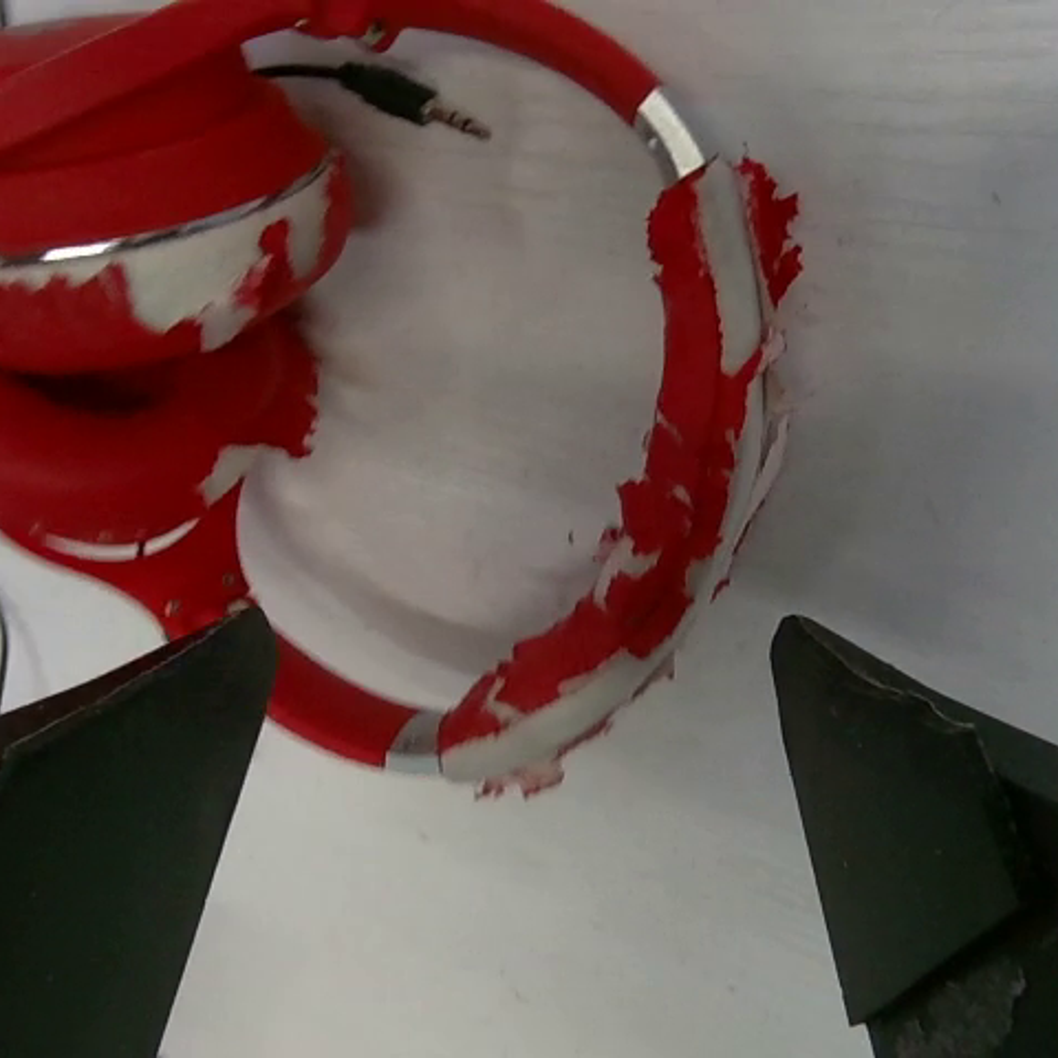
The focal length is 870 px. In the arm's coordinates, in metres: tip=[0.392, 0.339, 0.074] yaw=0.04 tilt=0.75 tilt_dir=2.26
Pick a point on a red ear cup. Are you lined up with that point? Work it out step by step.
Red ear cup: at (124, 241)
Spot straight below the gripper: (581, 598)
Offset right in the picture ~ -0.061 m
Offset up in the picture ~ 0.066 m
Picture right, in the arm's axes = (cos(yaw), sin(yaw)) = (cos(0.04), sin(0.04)) = (0.999, 0.040)
Picture up, in the arm's axes = (-sin(yaw), cos(yaw)) = (-0.040, 0.999)
Move = offset right * picture right + offset up * picture up = -0.061 * (0.999, 0.040) + 0.066 * (-0.040, 0.999) = (-0.064, 0.063) m
Target = tip + move = (0.392, 0.339) + (-0.064, 0.063) = (0.328, 0.402) m
Distance to move = sqrt((-0.064)**2 + 0.063**2) = 0.090 m
Lined up (within 0.02 m)? 0.090 >= 0.02, so no
